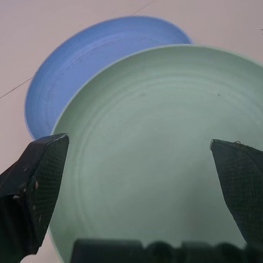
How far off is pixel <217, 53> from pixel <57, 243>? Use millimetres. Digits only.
174
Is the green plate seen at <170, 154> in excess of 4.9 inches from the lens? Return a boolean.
True
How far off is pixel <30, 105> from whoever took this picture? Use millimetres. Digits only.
243
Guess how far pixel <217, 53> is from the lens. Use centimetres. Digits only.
16.3
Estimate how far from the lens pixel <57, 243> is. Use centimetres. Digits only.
13.4
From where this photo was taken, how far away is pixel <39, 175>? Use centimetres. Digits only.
7.0
